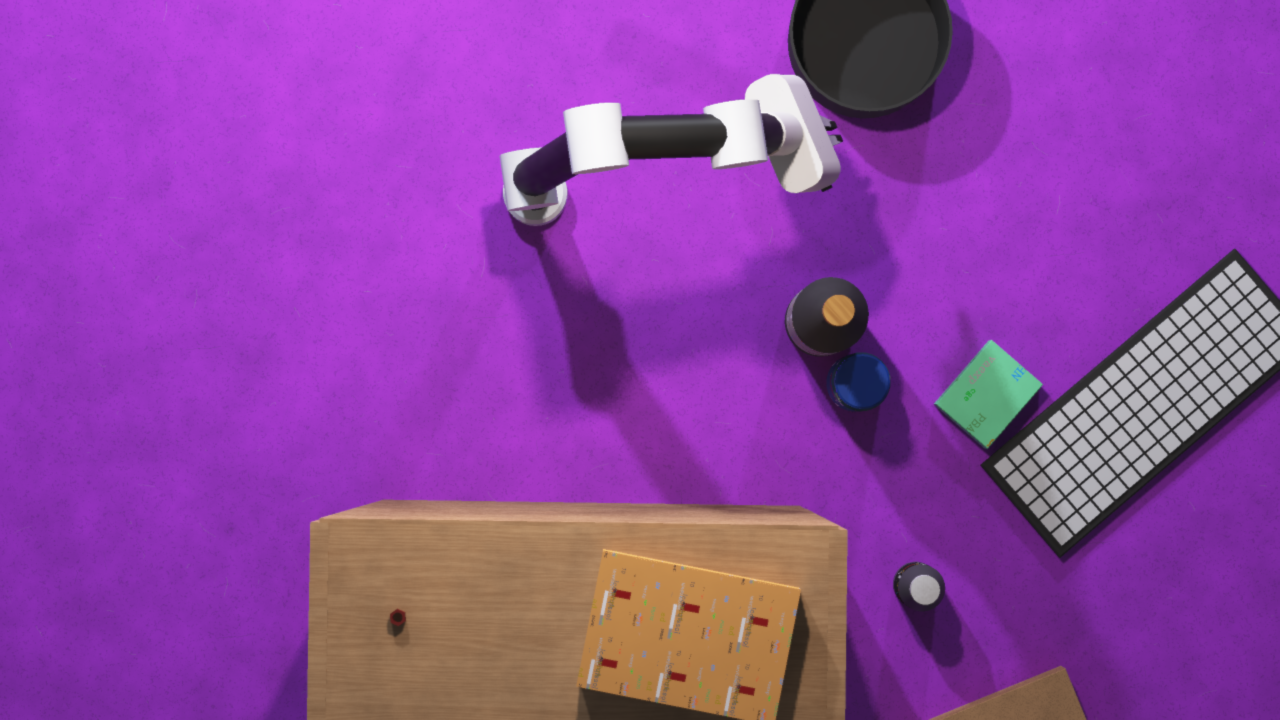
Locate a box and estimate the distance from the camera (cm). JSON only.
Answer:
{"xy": [988, 394], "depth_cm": 307.2}

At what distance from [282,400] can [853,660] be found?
67.3 centimetres

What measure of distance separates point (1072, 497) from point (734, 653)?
0.738m

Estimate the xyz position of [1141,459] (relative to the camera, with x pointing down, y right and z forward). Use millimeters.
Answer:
(106, 535, 3082)

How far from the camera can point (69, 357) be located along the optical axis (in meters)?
3.103

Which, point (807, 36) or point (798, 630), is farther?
point (807, 36)

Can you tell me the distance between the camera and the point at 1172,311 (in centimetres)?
308.8

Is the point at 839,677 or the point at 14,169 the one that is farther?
the point at 14,169

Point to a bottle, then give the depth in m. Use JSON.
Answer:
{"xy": [826, 317], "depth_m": 2.801}

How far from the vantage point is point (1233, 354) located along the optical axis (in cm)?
308.7

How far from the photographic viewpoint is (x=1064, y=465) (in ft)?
10.111

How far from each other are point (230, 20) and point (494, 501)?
591 mm

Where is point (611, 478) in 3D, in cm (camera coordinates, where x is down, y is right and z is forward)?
(12.7, -3.1, 309.9)

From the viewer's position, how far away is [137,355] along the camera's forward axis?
310.3 centimetres

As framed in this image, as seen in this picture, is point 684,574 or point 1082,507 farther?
point 1082,507

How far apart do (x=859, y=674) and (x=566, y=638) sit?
26.99 inches

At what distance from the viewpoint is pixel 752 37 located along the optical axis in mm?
3109

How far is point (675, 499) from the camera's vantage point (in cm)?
309.9

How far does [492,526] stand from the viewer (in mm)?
2487
